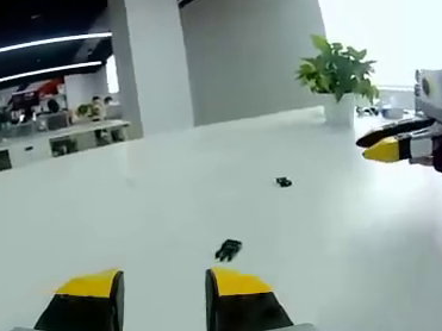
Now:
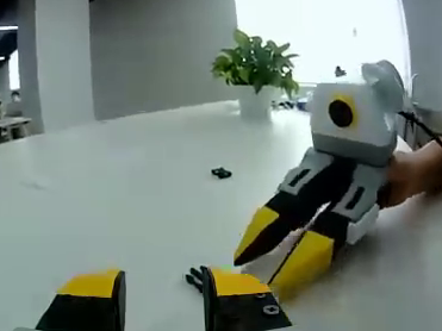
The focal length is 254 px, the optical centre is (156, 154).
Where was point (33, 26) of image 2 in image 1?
[127, 33]
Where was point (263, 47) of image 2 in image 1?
[343, 53]
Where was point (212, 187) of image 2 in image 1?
[274, 195]
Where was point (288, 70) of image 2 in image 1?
[368, 77]
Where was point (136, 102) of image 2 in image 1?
[233, 106]
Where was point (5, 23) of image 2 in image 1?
[98, 30]
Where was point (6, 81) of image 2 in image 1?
[105, 85]
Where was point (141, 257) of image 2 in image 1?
[199, 241]
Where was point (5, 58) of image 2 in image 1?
[102, 63]
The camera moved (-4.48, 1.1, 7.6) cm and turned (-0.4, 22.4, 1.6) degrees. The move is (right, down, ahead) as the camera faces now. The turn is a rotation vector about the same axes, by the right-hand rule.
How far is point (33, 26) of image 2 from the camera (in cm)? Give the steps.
In image 1: (127, 33)
Lens distortion: too large to triangulate
Depth ≈ 258.9 cm
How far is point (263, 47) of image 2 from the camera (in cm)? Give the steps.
In image 1: (343, 53)
Lens distortion: too large to triangulate
Depth ≈ 91.2 cm
